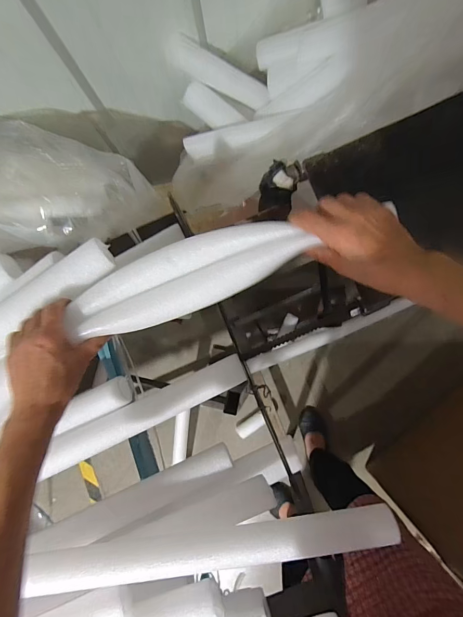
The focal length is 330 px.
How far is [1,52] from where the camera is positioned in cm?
49.4

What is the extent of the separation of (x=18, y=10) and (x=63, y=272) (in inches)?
14.83

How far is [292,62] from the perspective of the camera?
1.880 feet

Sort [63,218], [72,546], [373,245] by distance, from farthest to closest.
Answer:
[63,218] → [72,546] → [373,245]

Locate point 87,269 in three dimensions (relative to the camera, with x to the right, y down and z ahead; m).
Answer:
(-0.173, -0.047, 0.392)

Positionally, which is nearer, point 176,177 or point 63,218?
point 63,218

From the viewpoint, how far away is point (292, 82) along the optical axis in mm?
593

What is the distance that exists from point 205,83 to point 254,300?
674 mm

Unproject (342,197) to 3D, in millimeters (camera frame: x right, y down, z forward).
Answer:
(123, -122, 360)

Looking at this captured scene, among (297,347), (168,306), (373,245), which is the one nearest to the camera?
(373,245)

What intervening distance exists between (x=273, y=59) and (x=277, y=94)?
0.06 meters

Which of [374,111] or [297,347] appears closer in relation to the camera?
[374,111]

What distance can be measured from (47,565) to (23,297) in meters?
0.33

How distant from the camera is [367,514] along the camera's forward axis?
1.338ft

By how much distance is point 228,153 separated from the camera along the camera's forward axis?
2.034 ft

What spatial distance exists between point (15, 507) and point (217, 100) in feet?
2.35

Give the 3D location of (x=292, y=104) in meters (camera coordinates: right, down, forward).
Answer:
(0.115, -0.384, 0.614)

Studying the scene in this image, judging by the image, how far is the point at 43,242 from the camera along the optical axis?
0.49 meters

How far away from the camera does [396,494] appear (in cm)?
90.0

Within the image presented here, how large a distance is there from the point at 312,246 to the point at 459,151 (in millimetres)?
341

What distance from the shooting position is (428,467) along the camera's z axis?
2.708 ft

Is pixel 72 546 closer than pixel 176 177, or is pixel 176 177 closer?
pixel 72 546

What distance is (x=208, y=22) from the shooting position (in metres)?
0.62
